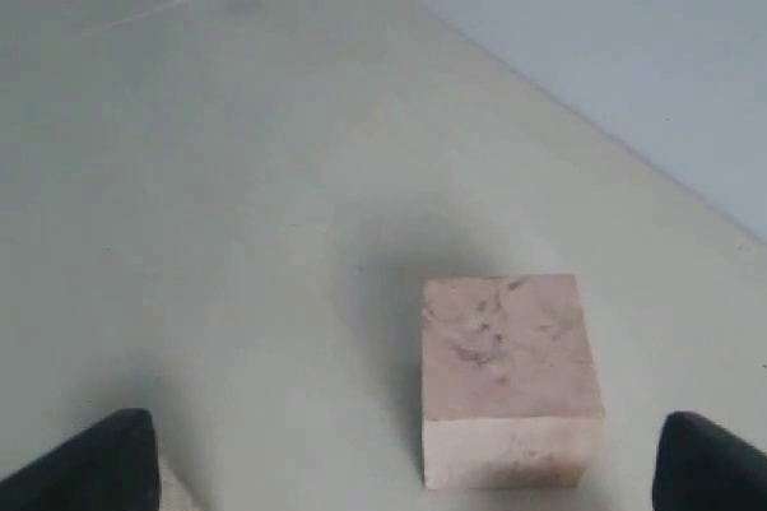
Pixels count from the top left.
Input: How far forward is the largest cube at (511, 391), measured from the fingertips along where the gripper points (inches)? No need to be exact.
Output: Around 5 inches
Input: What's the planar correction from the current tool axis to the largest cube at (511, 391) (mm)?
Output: 47 millimetres right, 66 millimetres down
